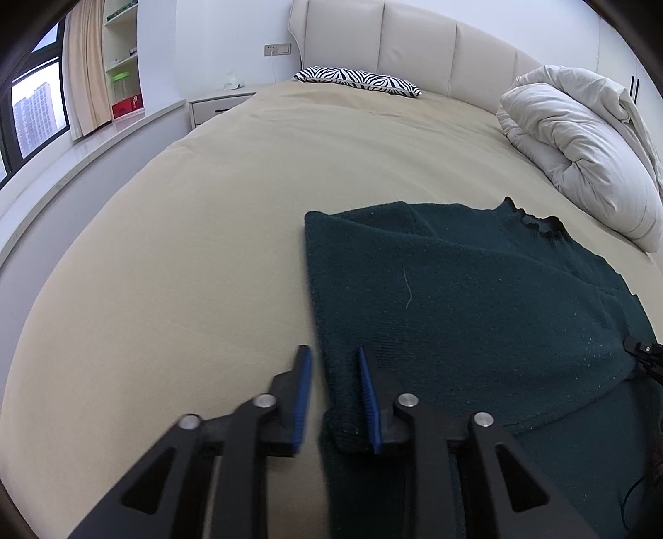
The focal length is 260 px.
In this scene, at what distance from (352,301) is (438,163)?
0.275 metres

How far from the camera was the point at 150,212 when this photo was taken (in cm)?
18.2

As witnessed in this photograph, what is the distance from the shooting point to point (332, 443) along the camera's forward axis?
89mm

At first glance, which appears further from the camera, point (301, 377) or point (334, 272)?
point (334, 272)

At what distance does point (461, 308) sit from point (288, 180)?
0.182 meters

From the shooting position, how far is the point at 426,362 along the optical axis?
109mm

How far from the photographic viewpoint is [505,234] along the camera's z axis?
7.59 inches

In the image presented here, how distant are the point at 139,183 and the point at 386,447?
13.32 inches

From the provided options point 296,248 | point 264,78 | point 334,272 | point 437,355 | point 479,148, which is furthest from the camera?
point 264,78

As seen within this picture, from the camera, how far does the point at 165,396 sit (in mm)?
94

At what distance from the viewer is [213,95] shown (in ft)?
3.454

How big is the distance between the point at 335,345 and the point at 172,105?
1.560 m

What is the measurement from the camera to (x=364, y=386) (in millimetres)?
91

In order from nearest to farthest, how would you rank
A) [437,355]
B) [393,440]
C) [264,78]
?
[393,440] < [437,355] < [264,78]

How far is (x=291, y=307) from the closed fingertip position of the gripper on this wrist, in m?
0.032

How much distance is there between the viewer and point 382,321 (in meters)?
0.122

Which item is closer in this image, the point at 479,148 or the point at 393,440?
the point at 393,440

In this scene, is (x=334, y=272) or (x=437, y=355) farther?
(x=334, y=272)

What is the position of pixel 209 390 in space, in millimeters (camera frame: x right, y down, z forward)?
(-56, 47, 101)

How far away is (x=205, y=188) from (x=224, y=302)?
141mm

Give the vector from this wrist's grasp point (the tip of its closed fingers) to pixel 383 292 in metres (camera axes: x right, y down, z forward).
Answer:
(0.028, -0.032, 0.003)

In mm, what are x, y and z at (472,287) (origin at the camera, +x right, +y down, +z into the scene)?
(87, 0, 141)

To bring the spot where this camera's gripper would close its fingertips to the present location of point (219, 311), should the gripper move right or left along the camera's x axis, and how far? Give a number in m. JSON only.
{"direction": "left", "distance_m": 0.060}

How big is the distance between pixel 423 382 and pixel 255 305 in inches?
3.67

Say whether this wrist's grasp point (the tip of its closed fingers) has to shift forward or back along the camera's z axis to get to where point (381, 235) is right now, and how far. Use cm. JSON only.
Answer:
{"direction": "forward", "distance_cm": 3.1}

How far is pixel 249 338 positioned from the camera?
4.72 inches

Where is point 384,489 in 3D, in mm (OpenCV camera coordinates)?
(21, 79, 75)
